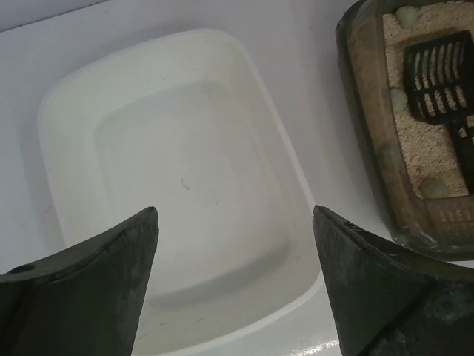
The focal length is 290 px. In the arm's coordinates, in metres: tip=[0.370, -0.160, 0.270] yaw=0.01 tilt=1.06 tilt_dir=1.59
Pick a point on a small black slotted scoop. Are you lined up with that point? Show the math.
Small black slotted scoop: at (438, 70)
Spot straight below the gripper: (241, 224)
Error right in the image: about 0.280 m
Error up in the image: about 0.209 m
Image right, in the arm's axes = (cos(yaw), sin(yaw)) = (cos(0.01), sin(0.01)) = (1.000, 0.010)
Image up, in the arm's axes = (-sin(yaw), cos(yaw)) = (-0.010, 1.000)
Move = error right * image right + error up * image up = 0.280 * (1.000, 0.010) + 0.209 * (-0.010, 1.000) = (0.278, 0.212) m
Target = tip + move = (0.370, -0.160) + (0.278, 0.212) = (0.648, 0.052) m
Distance to move = sqrt(0.278^2 + 0.212^2) = 0.350 m
Lined up (within 0.02 m)? 0.350 >= 0.02, so no
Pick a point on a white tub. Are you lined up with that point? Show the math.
White tub: at (168, 125)
Spot straight below the gripper: (241, 224)
Error right in the image: about -0.106 m
Error up in the image: about 0.144 m
Image right, in the arm's axes = (cos(yaw), sin(yaw)) = (cos(0.01), sin(0.01)) = (1.000, 0.010)
Image up, in the arm's axes = (-sin(yaw), cos(yaw)) = (-0.010, 1.000)
Move = error right * image right + error up * image up = -0.106 * (1.000, 0.010) + 0.144 * (-0.010, 1.000) = (-0.107, 0.143) m
Target = tip + move = (0.370, -0.160) + (-0.107, 0.143) = (0.263, -0.017) m
Distance to move = sqrt((-0.107)^2 + 0.143^2) = 0.179 m
Lined up (within 0.02 m)? 0.179 >= 0.02, so no
